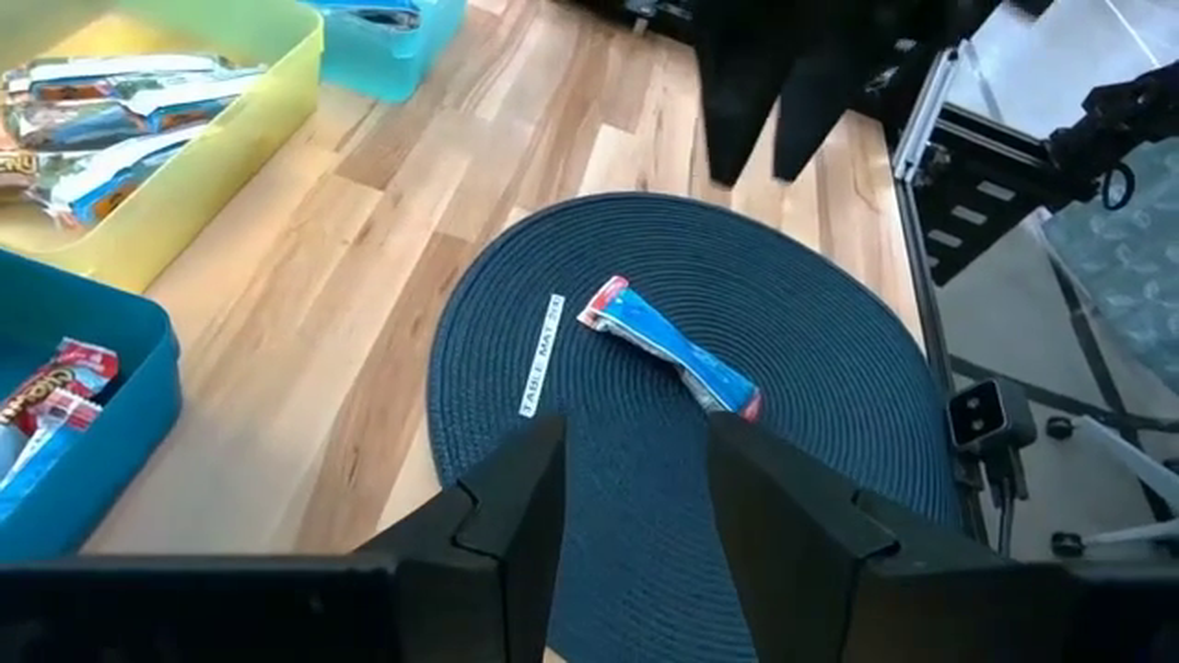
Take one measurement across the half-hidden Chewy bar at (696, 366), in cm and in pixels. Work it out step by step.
Real size: about 13.2 cm
Edges: (595, 295), (758, 409)
Apparent size = sqrt((758 - 595)^2 + (409 - 295)^2) = 199 px
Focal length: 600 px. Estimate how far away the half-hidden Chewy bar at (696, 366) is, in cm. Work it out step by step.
Distance = focal length * real size / apparent size = 600 * 13.2 / 199 = 39.8 cm
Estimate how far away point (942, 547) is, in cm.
6.0
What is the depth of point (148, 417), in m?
0.272
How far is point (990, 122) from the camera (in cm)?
73.5
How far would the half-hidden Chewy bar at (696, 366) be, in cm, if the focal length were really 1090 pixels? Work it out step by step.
Distance = focal length * real size / apparent size = 1090 * 13.2 / 199 = 72.3 cm
